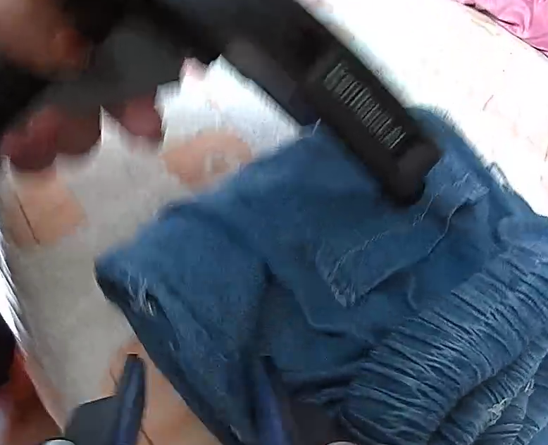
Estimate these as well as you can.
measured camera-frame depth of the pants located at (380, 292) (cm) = 14.6
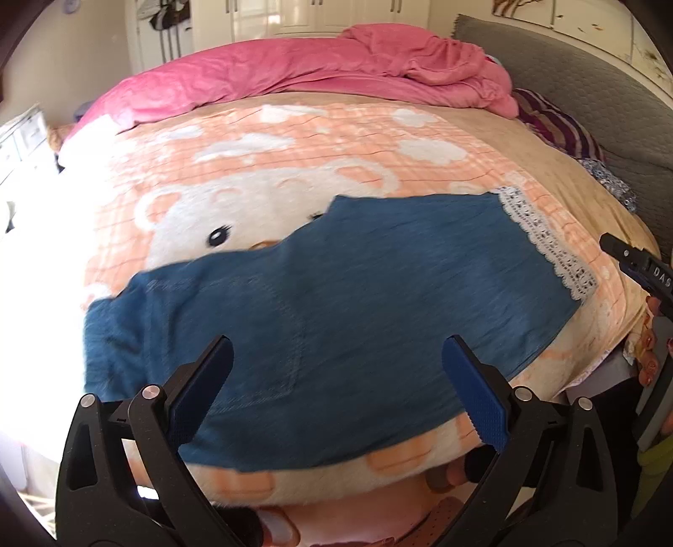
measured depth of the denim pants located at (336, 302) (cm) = 20.3
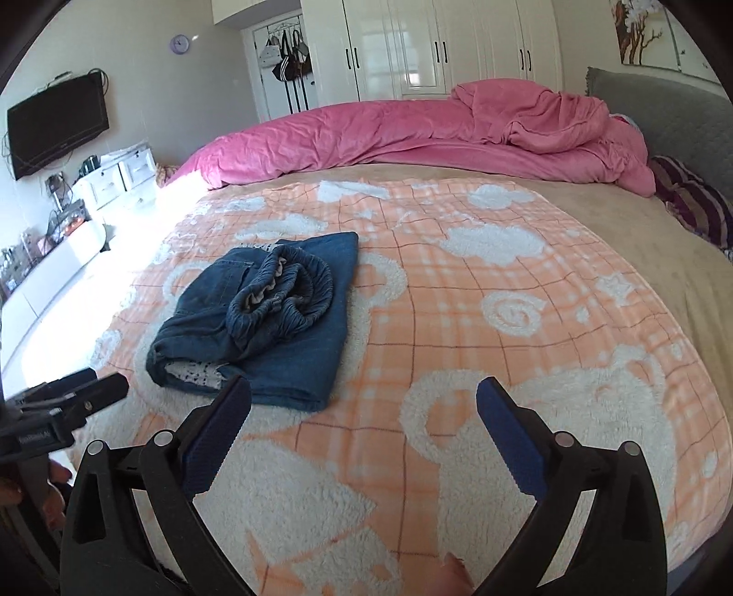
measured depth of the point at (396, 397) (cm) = 19.3
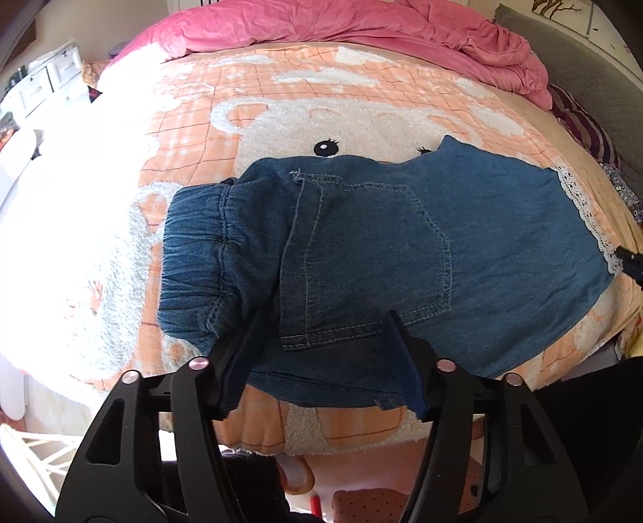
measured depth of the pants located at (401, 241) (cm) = 15.1
